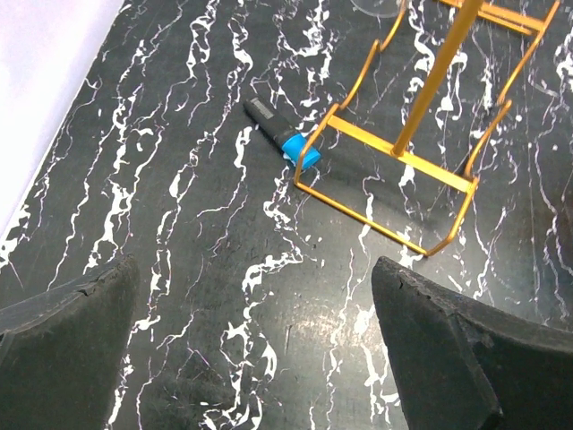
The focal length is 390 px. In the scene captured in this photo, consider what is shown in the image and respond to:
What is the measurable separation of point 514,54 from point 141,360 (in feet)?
1.780

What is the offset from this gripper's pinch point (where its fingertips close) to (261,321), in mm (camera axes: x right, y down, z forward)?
(-10, 76, 196)

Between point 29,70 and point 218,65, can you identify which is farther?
point 218,65

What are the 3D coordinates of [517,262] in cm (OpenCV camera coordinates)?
(21.9, 4.6, 38.0)

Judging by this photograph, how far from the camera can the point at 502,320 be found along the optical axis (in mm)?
89

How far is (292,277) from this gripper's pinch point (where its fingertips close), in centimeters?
21.8

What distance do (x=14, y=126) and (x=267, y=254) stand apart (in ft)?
0.967

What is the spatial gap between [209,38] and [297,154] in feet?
0.681

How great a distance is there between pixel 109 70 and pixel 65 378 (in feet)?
1.471

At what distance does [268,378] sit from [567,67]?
0.499m

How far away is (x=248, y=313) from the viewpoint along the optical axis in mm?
347

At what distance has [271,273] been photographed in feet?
1.189

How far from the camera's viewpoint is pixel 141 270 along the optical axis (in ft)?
1.172

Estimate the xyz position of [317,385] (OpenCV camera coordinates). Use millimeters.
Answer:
(26, 144, 326)

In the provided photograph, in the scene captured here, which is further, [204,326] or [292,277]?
[292,277]

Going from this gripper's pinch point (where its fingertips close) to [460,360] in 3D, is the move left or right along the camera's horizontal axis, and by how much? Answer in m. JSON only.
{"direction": "right", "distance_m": 0.050}

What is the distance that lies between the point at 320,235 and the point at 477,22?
363mm

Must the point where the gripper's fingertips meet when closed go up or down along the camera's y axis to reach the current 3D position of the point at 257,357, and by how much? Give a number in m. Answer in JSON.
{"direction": "down", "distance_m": 0.104}

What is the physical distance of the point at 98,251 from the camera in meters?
0.362

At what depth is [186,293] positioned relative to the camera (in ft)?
1.150

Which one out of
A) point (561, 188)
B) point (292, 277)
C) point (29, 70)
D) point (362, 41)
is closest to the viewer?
point (292, 277)

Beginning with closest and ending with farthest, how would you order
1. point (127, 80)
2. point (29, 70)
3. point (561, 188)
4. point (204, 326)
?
1. point (204, 326)
2. point (29, 70)
3. point (561, 188)
4. point (127, 80)

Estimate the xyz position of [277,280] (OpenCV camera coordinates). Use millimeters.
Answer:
(-9, 61, 360)

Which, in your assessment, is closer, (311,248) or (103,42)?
(311,248)

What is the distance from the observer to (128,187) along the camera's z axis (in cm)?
39.1

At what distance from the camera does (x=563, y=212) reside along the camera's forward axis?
40.4cm

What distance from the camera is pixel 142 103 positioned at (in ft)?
1.422
